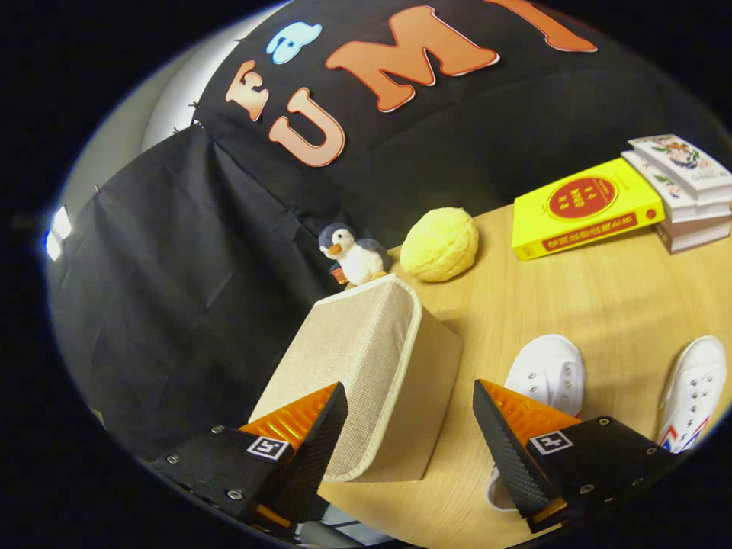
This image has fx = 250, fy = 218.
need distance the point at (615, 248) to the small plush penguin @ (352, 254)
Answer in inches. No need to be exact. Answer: ~23 inches
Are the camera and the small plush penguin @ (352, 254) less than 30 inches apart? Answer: Yes
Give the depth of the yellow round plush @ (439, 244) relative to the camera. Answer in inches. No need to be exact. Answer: ~16 inches
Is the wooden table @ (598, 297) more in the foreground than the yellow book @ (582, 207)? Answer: Yes
